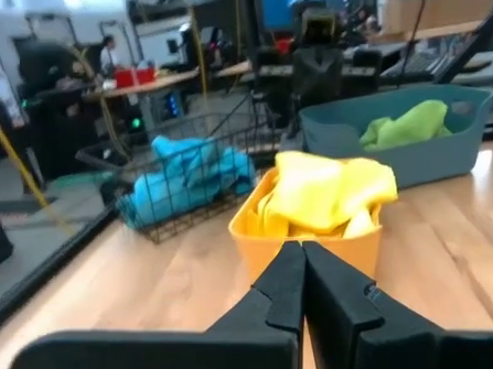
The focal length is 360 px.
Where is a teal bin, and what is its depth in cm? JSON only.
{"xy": [432, 160], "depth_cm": 52.8}
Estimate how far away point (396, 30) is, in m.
2.123
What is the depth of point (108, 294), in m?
0.429
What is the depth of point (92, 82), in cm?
424.6
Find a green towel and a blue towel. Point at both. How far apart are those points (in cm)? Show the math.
Green towel: pixel (419, 126), depth ≈ 51.9 cm
Blue towel: pixel (204, 172), depth ≈ 54.4 cm
Difference in the image plane ≈ 32.4 cm
Depth difference = 54.4 − 51.9 = 2.5 cm
Total distance = √(difference in the image plane² + depth difference²) = √(32.4² + 2.5²) = 32.5 cm
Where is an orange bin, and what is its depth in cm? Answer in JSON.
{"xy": [356, 249], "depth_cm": 31.6}
